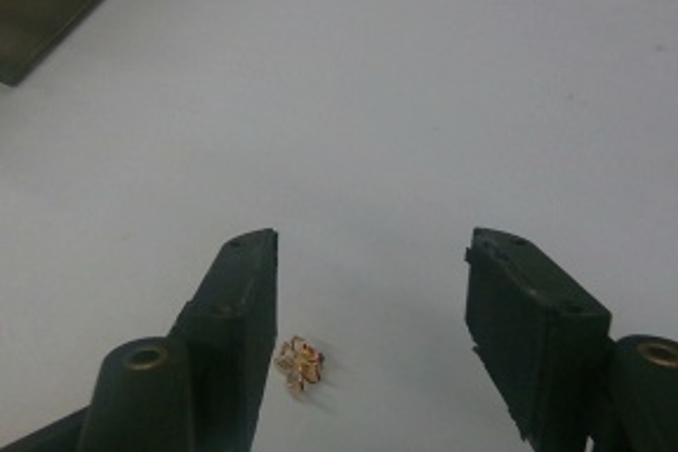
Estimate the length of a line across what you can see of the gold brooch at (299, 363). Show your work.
Actual size ≈ 1.3 cm
Edge pixels: (286, 377), (314, 349)
Apparent size = √((314 - 286)² + (377 - 349)²) = 40 px
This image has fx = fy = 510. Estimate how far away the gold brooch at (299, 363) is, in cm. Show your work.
Distance = focal length × actual size / apparent size = 510 × 1.3 / 40 = 16.6 cm
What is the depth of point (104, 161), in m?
0.215
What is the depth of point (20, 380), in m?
0.173
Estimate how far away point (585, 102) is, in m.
0.212
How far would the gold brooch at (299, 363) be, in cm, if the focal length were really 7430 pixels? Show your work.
Distance = focal length × actual size / apparent size = 7430 × 1.3 / 40 = 241.5 cm
